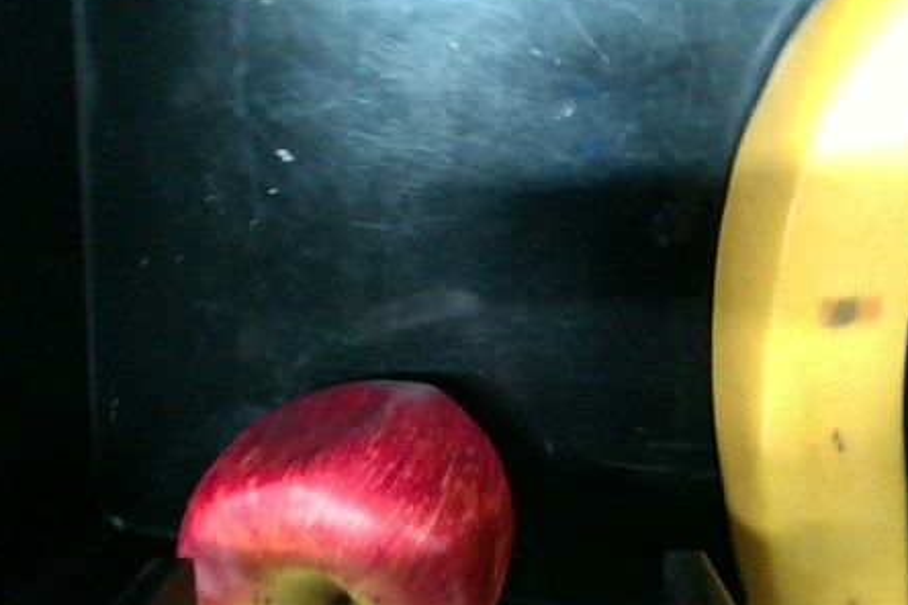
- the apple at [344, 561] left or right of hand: left
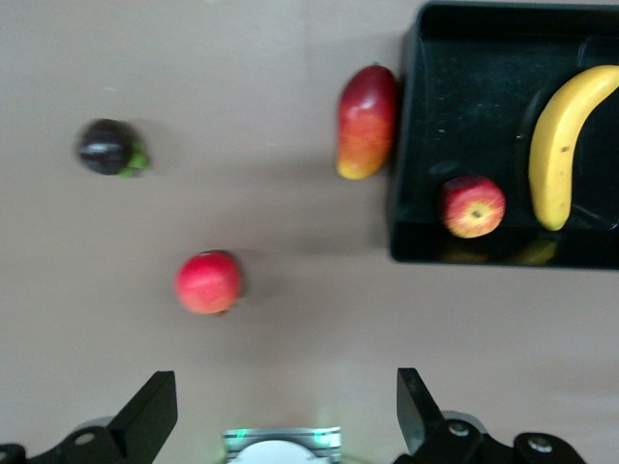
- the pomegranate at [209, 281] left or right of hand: left
